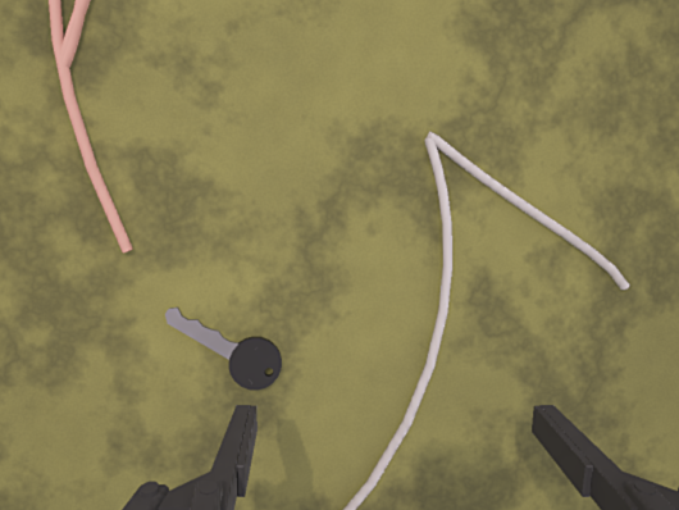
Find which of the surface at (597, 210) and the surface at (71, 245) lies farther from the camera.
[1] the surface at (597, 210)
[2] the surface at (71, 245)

1

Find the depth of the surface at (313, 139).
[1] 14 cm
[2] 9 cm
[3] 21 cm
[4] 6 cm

3

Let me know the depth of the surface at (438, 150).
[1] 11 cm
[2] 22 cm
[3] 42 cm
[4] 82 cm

2

